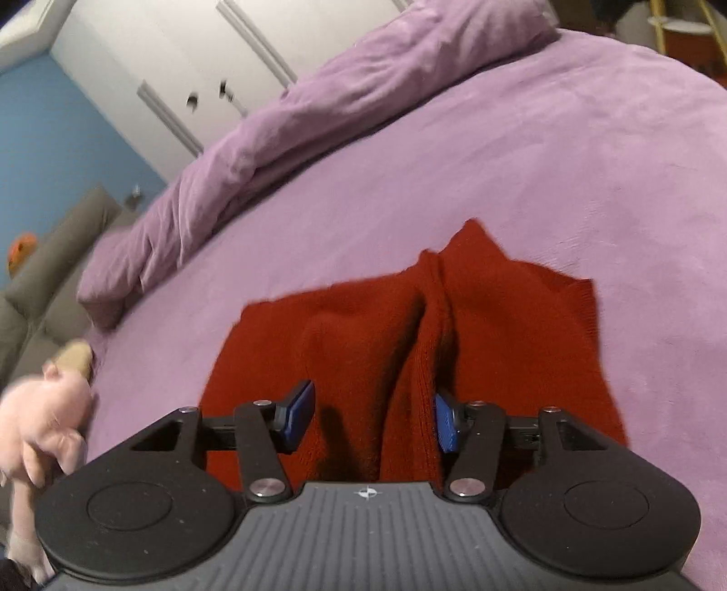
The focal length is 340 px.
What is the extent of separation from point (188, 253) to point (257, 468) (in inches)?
35.64

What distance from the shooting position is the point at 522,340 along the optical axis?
13.8cm

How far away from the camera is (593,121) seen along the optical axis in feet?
0.79

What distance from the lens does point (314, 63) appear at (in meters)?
1.55

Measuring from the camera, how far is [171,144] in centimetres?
188.3

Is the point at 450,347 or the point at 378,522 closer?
the point at 378,522

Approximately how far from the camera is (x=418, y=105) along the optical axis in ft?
1.78

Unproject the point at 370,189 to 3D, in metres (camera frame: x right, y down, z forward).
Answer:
(0.004, -0.151, 0.410)

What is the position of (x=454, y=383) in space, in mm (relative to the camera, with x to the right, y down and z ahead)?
(39, 33, 146)

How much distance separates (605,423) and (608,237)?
0.14 metres

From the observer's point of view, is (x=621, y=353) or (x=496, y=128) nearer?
(x=621, y=353)

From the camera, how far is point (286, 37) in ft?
4.66

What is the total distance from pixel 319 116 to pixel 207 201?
1.133 feet

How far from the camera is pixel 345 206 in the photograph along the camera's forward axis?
0.42 m

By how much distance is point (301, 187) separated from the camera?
0.59 m

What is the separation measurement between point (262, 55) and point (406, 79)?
158.2 centimetres

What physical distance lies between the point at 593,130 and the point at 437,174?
0.581 feet

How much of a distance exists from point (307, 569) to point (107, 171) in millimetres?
2582

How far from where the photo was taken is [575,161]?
0.753ft

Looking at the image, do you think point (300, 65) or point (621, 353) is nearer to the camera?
point (621, 353)

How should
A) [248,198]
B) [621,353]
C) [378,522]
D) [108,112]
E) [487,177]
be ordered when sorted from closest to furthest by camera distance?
[378,522] → [621,353] → [487,177] → [248,198] → [108,112]

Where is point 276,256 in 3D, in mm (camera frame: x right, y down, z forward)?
(-125, -73, 450)

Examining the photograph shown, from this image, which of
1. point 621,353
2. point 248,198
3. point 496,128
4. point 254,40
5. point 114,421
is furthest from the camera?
point 254,40
